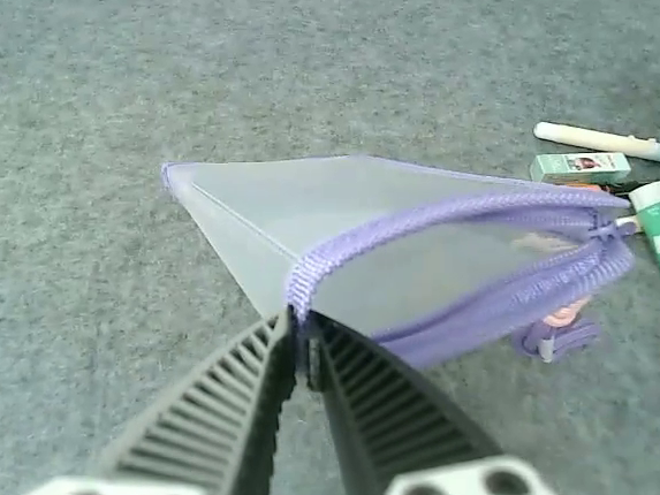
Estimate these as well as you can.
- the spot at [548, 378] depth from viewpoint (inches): 11.1
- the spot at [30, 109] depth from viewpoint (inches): 14.0
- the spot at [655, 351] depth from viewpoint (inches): 11.5
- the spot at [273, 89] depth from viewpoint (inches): 14.8
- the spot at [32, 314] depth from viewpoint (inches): 11.3
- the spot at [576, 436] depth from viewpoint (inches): 10.6
